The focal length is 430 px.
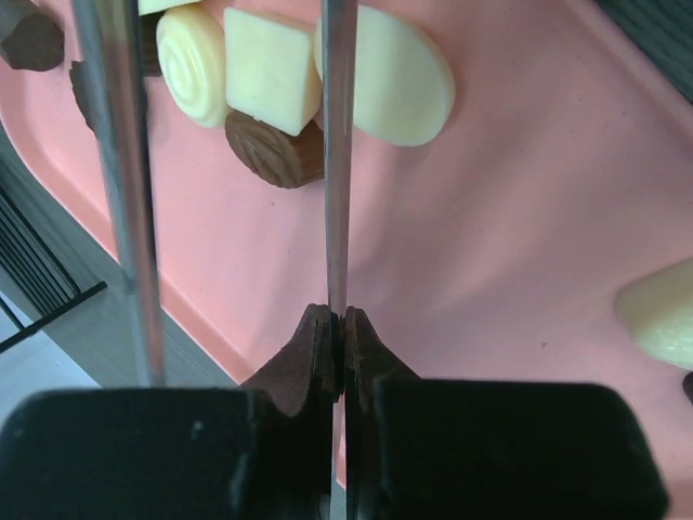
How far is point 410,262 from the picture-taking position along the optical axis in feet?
0.484

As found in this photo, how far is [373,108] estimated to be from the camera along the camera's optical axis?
0.355 ft

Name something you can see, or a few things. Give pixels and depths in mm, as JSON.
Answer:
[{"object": "cream round", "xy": [190, 54], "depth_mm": 132}]

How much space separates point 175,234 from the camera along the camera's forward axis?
0.209 m

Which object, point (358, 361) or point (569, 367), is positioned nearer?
point (358, 361)

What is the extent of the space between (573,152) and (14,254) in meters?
0.386

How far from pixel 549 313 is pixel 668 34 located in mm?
77

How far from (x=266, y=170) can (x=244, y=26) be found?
4.1 cm

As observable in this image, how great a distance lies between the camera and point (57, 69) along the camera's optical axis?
0.189 m

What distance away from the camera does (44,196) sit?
0.269 metres

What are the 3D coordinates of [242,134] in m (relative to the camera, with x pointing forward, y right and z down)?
(0.135, -0.034, -0.041)

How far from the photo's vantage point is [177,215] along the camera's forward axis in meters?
0.200

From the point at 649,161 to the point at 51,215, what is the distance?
320 mm

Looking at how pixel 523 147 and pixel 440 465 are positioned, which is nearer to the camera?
pixel 440 465

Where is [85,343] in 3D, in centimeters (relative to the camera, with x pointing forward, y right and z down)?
(38.2, -23.8, 7.4)

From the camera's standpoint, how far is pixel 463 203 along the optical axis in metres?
0.126

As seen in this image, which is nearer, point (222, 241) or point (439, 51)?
point (439, 51)

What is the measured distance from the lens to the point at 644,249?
108mm
